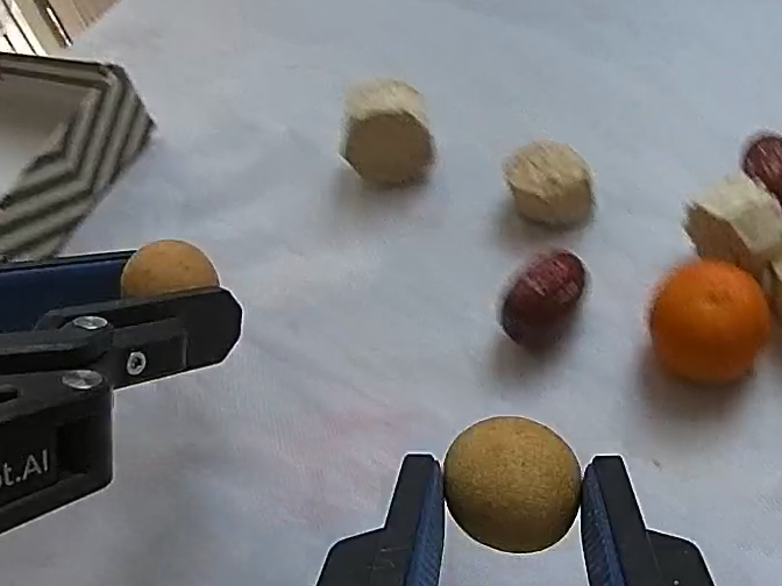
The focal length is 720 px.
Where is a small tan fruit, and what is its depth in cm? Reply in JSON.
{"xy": [507, 477], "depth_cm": 11.7}
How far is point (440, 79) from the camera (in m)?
0.27
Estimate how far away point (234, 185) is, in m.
0.25
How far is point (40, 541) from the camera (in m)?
0.18
